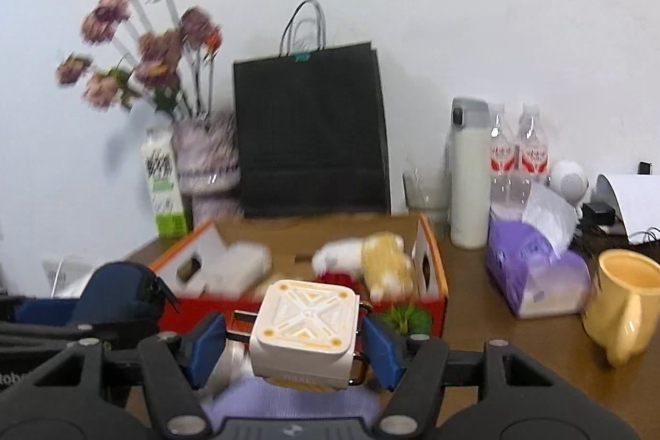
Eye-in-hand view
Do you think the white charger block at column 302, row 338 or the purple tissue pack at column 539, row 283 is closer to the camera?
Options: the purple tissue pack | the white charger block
the white charger block

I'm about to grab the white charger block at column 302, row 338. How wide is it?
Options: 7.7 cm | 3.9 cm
3.9 cm

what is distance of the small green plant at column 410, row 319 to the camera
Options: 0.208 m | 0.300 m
0.300 m

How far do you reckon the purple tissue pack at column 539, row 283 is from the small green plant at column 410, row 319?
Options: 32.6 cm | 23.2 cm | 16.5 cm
16.5 cm

